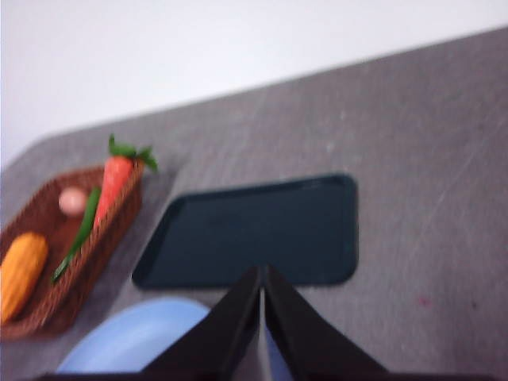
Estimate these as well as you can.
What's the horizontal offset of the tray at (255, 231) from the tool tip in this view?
0.007 m left.
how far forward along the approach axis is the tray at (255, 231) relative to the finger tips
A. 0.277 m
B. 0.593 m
A
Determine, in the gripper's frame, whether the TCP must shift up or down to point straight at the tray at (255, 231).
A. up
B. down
B
